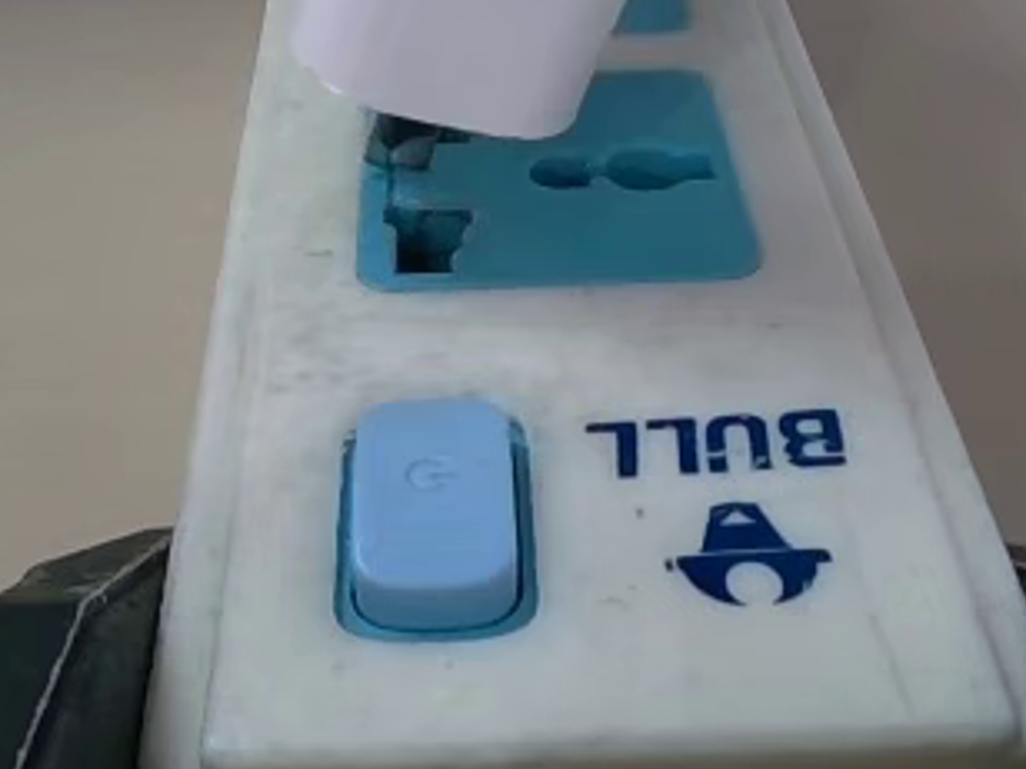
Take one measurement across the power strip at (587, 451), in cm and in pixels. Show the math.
Real size ≈ 5.8 cm
Endpoints: (169, 597), (918, 336)
Size in the image = √((918 - 169)² + (597 - 336)²) = 793 px
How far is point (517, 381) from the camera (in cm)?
9.7
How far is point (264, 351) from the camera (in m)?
0.100
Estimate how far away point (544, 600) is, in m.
0.083
